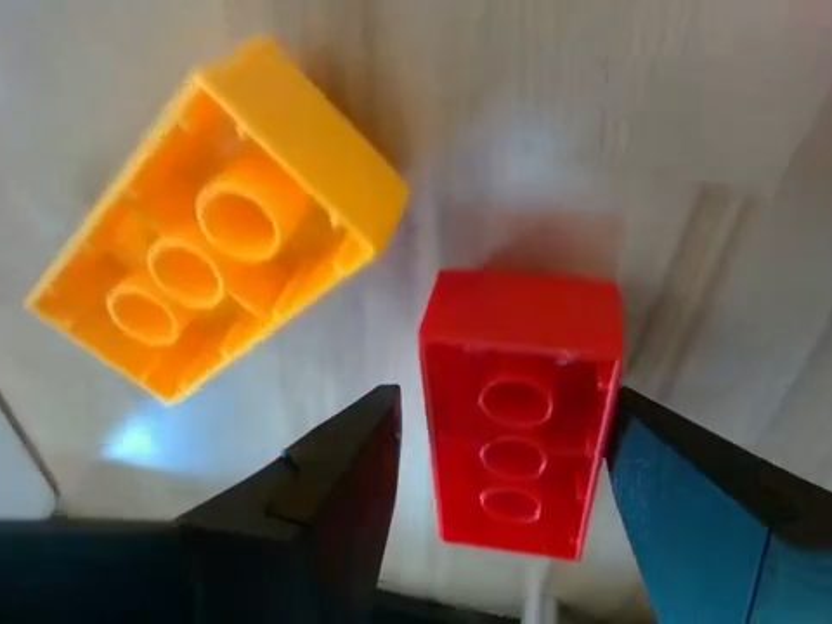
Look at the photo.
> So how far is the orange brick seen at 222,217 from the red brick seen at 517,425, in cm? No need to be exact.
around 6 cm
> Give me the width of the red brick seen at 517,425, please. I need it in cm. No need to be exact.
around 3 cm
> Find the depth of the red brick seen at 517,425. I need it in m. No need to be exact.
around 0.10 m
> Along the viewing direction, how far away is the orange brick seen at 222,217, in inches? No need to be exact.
around 3 in
